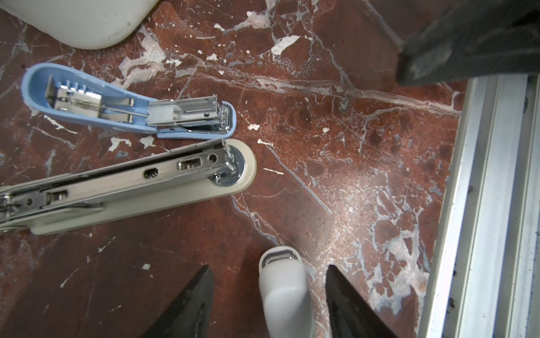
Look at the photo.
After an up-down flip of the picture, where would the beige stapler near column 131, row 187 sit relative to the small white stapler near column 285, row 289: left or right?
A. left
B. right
A
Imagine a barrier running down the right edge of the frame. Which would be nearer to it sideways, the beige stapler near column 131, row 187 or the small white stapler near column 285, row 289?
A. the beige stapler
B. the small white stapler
B
